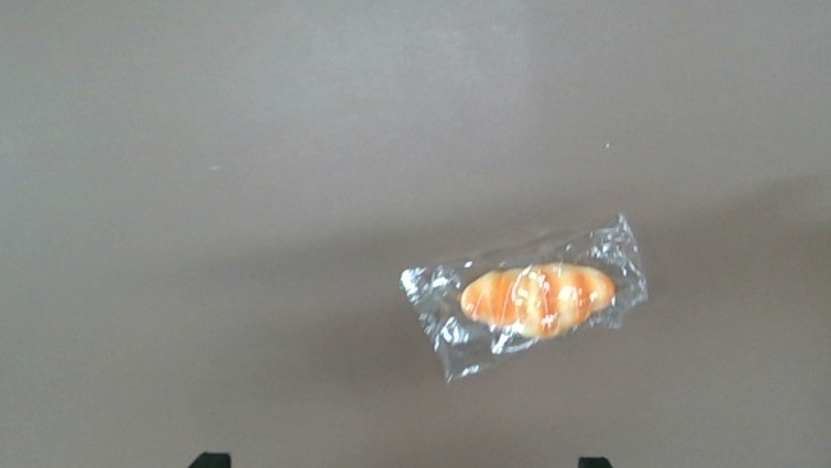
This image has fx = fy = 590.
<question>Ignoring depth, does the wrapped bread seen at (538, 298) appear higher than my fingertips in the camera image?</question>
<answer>yep</answer>
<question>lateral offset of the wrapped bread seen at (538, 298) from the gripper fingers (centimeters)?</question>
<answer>9.7 to the right</answer>
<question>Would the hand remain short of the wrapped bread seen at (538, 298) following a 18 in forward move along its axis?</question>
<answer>nope</answer>
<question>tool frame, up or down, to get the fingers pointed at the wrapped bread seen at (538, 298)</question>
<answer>down</answer>
